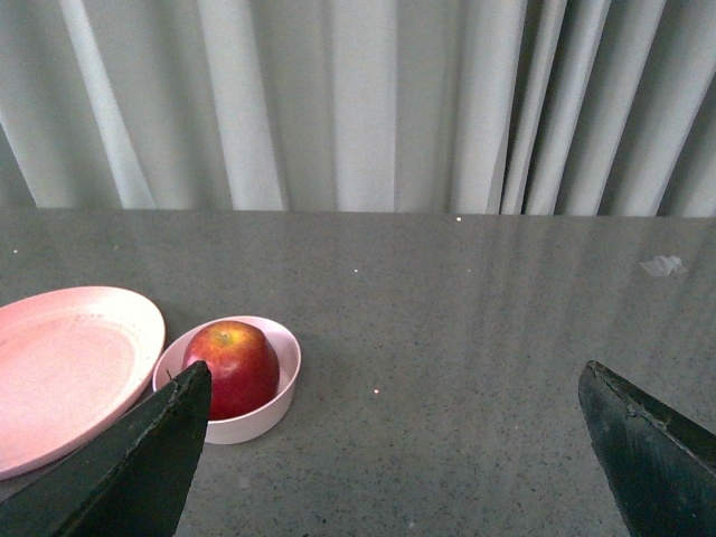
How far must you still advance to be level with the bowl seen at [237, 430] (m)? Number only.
0.164
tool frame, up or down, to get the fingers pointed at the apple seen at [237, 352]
down
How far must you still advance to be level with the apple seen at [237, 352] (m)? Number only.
0.194
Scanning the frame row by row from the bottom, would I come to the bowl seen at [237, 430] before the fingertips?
yes
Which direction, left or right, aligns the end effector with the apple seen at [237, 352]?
left
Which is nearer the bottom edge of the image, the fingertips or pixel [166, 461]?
pixel [166, 461]
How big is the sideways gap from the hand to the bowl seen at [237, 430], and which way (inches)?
4.1 to the left
